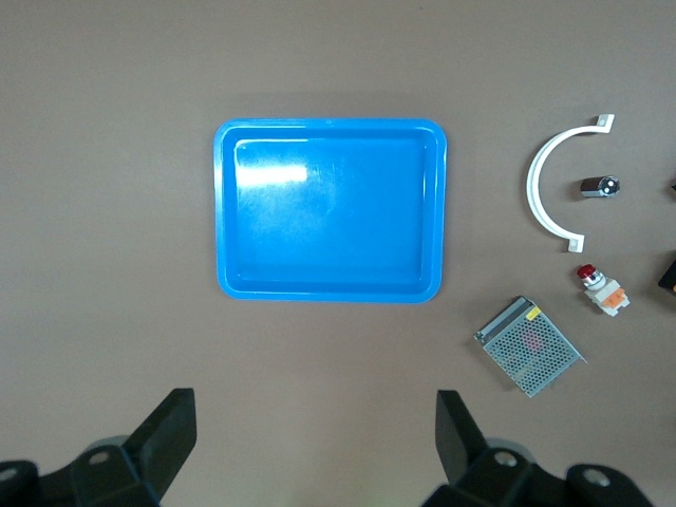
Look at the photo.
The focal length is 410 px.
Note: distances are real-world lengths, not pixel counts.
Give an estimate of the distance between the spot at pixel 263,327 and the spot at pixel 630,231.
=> As the crow flies, the spot at pixel 263,327 to the spot at pixel 630,231 is 57.7 centimetres.
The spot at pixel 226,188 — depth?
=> The estimated depth of the spot at pixel 226,188 from the camera is 60.5 centimetres.
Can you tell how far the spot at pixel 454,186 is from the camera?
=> The z-distance from the camera to the spot at pixel 454,186 is 60.9 centimetres.
